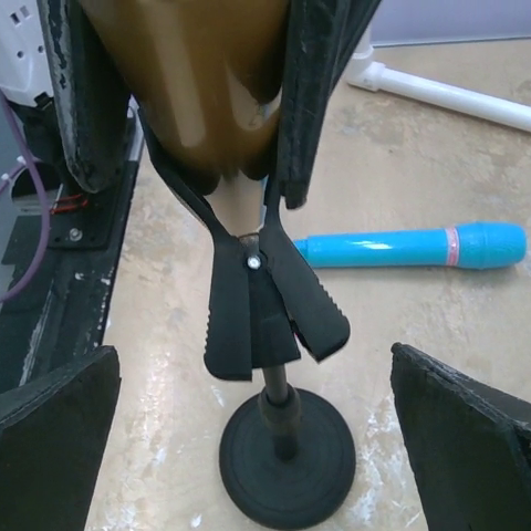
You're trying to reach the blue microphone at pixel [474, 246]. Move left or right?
Right, judging by the image.

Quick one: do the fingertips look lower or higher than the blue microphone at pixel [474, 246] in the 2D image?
The fingertips are lower in the 2D image.

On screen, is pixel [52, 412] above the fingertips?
No.

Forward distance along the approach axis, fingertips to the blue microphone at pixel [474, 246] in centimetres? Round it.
Around 24 cm forward.

